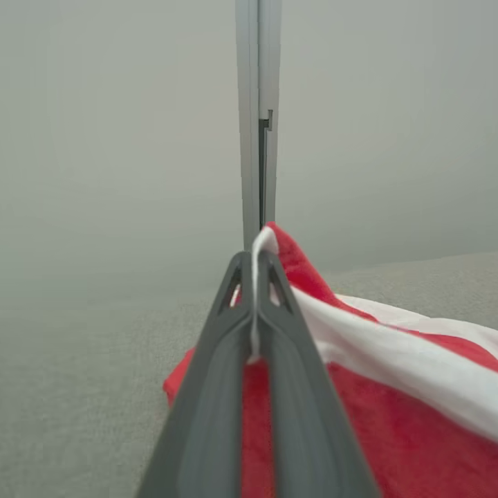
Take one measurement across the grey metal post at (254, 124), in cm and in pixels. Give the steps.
Physical span ~ 6.4 cm
Endpoints: (238, 124), (277, 124)
Span in pixels = 277 - 238 = 39 px
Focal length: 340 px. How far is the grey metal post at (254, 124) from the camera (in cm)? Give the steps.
Depth = focal length * physical span / span in pixels = 340 * 6.4 / 39 = 55.8 cm
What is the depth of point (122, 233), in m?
0.575
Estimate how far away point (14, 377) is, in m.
0.253
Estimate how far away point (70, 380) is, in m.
0.247
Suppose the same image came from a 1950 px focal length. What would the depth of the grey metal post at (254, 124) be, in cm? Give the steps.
Depth = focal length * physical span / span in pixels = 1950 * 6.4 / 39 = 320.0 cm
